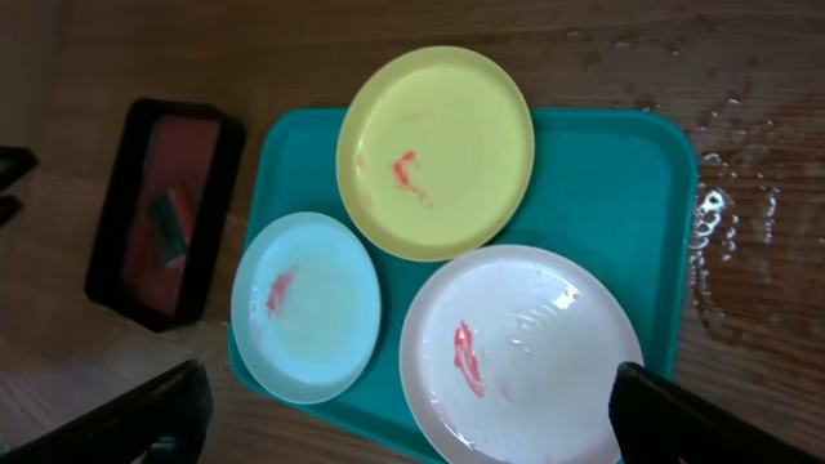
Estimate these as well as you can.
(1) What lateral offset do the fingertips have to make up to be aligned with the white plate @ 542,348?
Solution: 10 centimeters right
(2) How far away along the pointing direction is the white plate @ 542,348 from the gripper fingertips?
Solution: 19 centimeters
